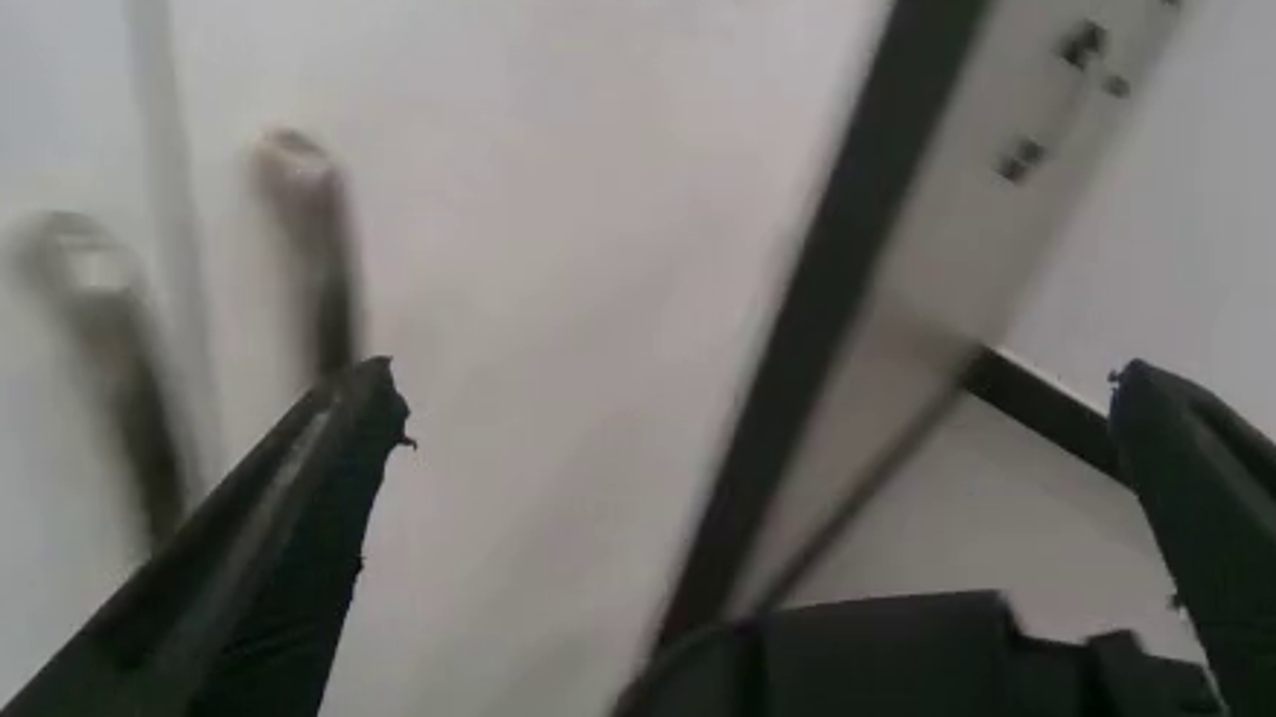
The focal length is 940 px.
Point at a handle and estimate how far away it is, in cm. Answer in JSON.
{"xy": [83, 269], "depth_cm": 20.0}
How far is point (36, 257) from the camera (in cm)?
19.0
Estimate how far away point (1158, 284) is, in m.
1.237
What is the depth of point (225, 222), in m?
0.227
